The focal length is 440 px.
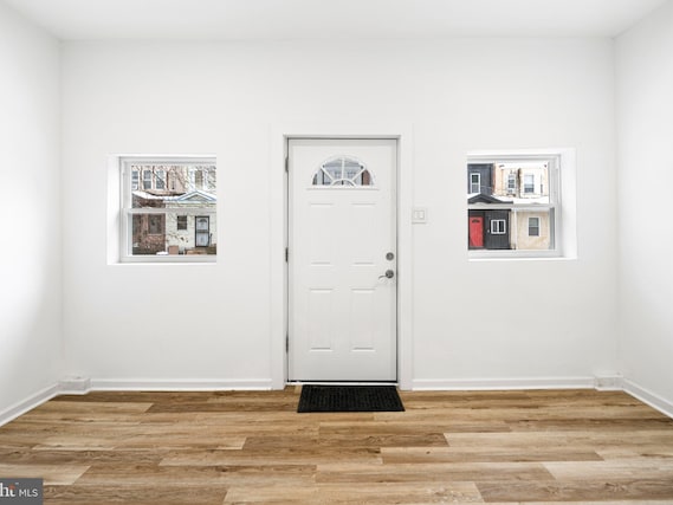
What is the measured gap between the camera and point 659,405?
304cm

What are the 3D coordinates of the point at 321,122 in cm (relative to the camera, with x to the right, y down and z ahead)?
(-12, -103, 345)

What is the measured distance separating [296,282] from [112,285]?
4.75ft

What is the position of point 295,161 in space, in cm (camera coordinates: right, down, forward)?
(-34, -74, 358)

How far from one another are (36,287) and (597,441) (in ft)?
12.7

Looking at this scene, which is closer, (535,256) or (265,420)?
(265,420)

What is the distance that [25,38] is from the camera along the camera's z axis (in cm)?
311

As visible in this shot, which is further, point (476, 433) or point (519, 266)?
point (519, 266)

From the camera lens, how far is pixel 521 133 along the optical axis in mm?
3444

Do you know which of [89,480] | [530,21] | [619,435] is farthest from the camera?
[530,21]

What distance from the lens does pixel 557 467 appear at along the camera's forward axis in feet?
7.48

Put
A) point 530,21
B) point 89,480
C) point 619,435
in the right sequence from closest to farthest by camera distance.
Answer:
point 89,480, point 619,435, point 530,21

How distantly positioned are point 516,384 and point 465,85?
2402mm

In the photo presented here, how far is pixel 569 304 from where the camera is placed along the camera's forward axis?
3.46 metres

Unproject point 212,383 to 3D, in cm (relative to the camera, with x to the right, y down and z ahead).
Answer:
(-99, 104, 348)

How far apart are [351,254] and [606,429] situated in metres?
2.09

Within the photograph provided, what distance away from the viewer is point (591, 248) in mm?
3457

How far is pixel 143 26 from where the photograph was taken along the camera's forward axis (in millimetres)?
3230

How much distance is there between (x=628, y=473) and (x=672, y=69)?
2.55 metres

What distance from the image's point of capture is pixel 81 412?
3057mm

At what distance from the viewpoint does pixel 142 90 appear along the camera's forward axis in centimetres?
345

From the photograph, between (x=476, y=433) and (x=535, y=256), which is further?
(x=535, y=256)

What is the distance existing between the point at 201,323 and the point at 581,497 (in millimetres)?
2712
